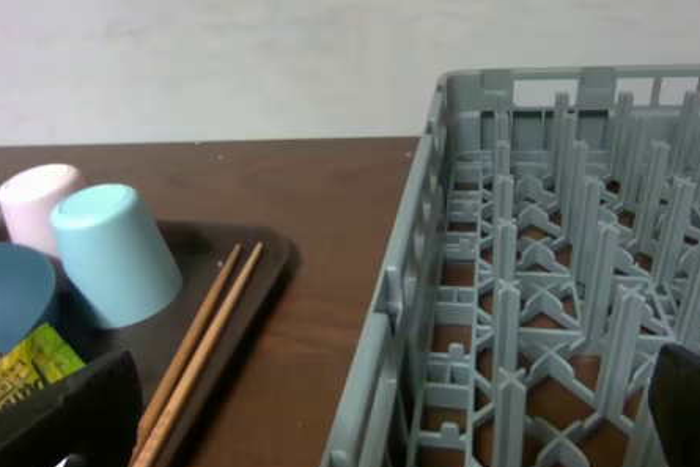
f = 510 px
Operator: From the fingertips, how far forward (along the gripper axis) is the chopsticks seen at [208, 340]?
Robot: Estimated 190 millimetres.
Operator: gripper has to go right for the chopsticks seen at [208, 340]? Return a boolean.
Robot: false
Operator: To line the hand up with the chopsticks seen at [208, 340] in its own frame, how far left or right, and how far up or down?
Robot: You'd move 120 millimetres left and 145 millimetres down.
